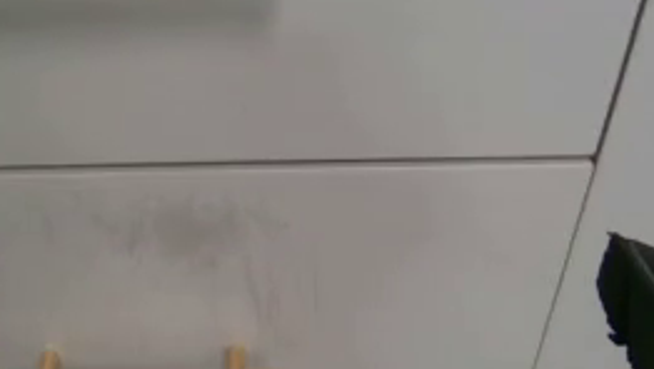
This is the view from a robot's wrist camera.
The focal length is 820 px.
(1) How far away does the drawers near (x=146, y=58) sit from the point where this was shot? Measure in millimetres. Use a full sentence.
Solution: The range from the camera to the drawers near (x=146, y=58) is 308 mm.
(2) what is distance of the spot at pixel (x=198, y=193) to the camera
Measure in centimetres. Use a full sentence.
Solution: In camera coordinates, the spot at pixel (x=198, y=193) has a depth of 34.7 cm.
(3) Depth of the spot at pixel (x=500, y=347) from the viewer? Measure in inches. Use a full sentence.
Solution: The range from the camera to the spot at pixel (x=500, y=347) is 16.9 in.
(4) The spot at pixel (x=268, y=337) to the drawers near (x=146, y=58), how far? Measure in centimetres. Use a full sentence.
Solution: The vector from the spot at pixel (x=268, y=337) to the drawers near (x=146, y=58) has a length of 16.3 cm.
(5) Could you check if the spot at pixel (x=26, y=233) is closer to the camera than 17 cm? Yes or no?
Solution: no
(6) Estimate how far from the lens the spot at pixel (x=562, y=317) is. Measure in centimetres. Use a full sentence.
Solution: In this image, the depth of the spot at pixel (x=562, y=317) is roughly 42.0 cm.
